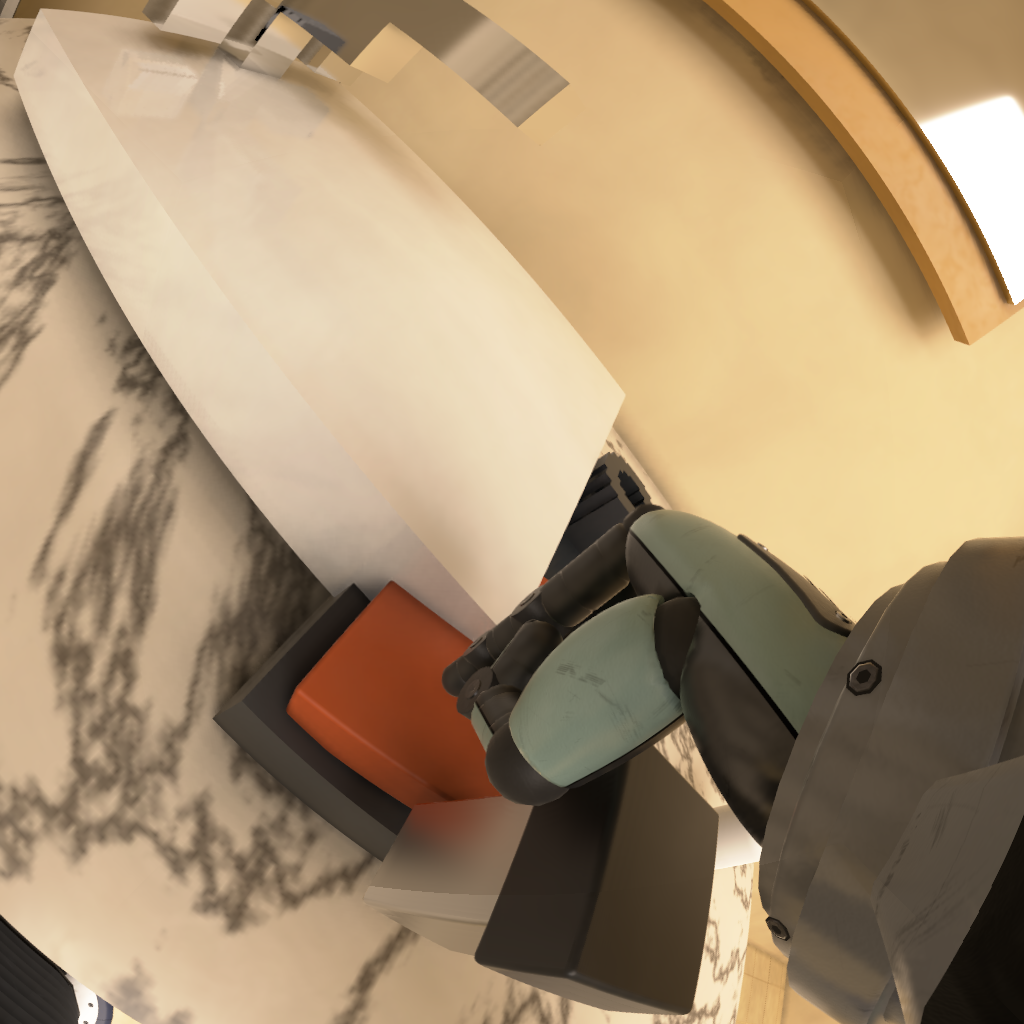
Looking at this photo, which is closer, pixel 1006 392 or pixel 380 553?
pixel 380 553

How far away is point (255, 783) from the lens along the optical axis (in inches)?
6.89

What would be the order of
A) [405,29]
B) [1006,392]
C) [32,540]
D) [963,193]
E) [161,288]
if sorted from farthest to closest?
[1006,392] > [963,193] > [405,29] > [161,288] > [32,540]

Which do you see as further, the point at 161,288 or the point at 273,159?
the point at 273,159

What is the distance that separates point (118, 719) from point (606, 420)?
432mm

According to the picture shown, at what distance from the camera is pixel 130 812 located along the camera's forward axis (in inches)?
4.97

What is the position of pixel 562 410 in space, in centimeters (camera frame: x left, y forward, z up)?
(-4.0, 37.5, 7.9)

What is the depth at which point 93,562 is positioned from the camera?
0.163 m

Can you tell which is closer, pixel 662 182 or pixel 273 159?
pixel 273 159

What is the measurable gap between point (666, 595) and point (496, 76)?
364mm

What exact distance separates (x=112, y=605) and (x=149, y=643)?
0.96 inches

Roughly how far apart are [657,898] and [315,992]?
18.7 cm

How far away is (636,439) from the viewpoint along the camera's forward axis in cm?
79.4

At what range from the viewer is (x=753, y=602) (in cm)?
6.6

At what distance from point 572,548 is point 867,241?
0.666m

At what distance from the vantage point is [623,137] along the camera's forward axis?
1.870 feet

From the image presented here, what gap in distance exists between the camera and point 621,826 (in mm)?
81

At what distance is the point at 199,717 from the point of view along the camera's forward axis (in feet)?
0.564

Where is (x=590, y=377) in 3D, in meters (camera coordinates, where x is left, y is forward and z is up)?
(-0.080, 0.483, 0.138)

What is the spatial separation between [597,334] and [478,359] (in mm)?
487

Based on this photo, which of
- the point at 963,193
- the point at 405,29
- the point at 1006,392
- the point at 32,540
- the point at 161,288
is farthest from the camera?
the point at 1006,392

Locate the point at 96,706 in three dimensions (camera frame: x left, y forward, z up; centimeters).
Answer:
(17.1, 13.8, -8.0)

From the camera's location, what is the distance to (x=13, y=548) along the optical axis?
13.2 cm
